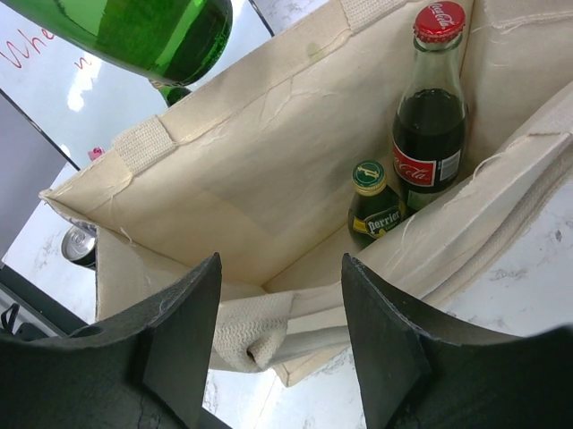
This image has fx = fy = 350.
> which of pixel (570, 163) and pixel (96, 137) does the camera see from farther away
The more distant is pixel (96, 137).
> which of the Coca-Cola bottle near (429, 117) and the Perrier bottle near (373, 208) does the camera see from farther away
The more distant is the Perrier bottle.
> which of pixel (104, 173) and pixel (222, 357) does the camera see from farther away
The more distant is pixel (104, 173).
